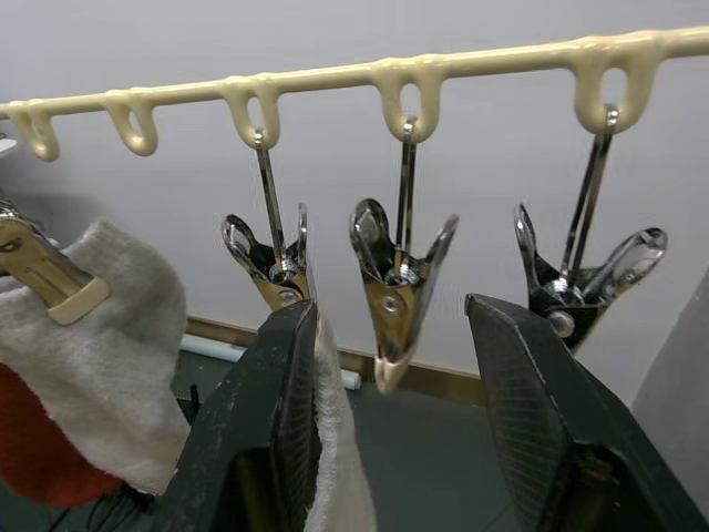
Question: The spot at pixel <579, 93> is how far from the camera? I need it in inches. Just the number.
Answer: 6

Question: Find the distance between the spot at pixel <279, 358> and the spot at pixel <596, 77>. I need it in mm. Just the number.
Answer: 142

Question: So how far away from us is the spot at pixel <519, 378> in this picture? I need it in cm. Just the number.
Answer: 8

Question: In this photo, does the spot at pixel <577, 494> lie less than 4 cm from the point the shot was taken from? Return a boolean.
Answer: False

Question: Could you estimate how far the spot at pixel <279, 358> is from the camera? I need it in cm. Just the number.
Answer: 7

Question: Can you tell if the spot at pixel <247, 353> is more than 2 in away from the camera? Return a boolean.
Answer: True

